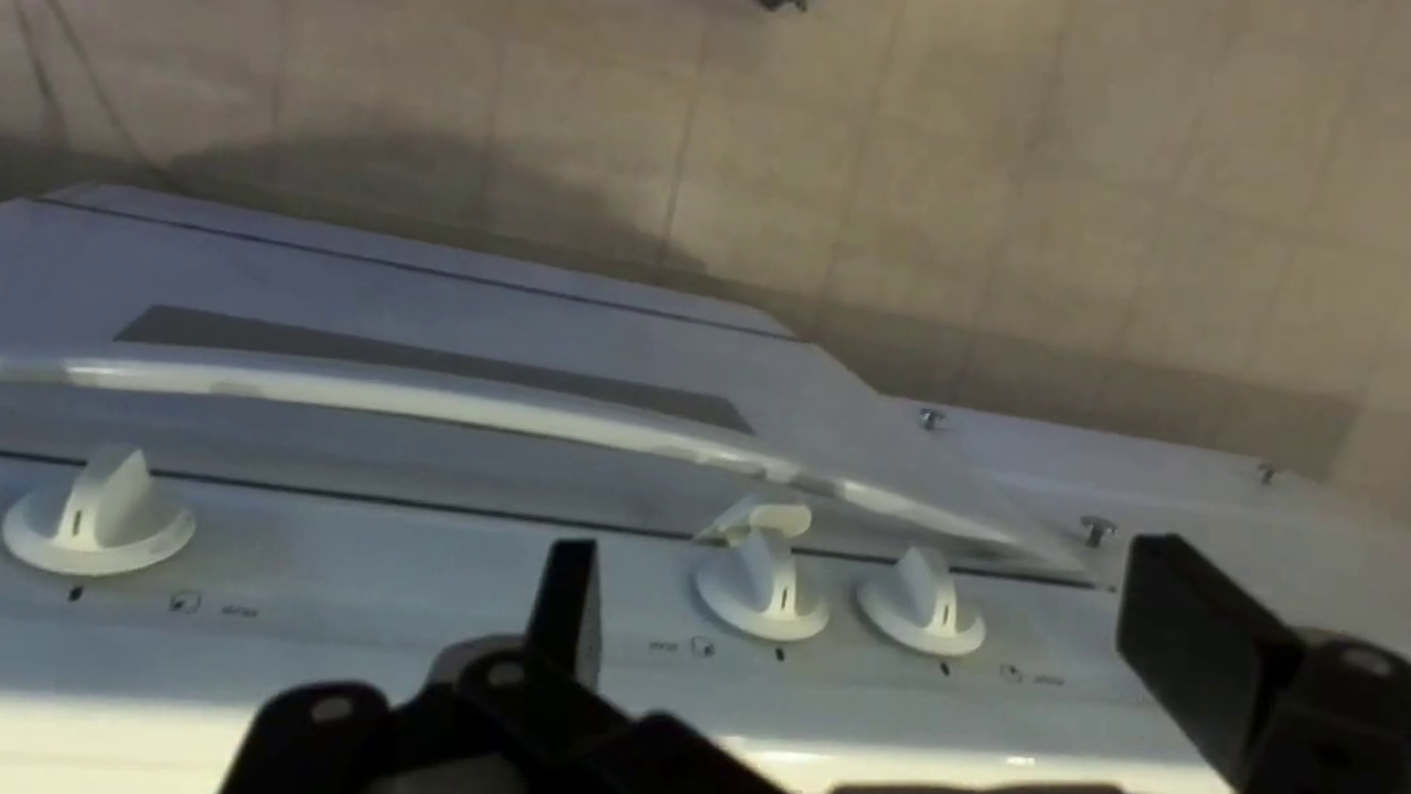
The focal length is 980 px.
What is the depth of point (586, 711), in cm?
10.7
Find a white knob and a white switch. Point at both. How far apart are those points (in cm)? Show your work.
White knob: at (95, 526), depth ≈ 33.1 cm
White switch: at (908, 599), depth ≈ 43.0 cm
Offset in the image plane ≈ 30.0 cm
Depth offset = 43.0 - 33.1 = 9.9 cm
Total distance = sqrt(offset in the image plane^2 + depth offset^2) = sqrt(30.0^2 + 9.9^2) = 31.6 cm
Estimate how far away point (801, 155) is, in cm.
125.4
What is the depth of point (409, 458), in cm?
49.5
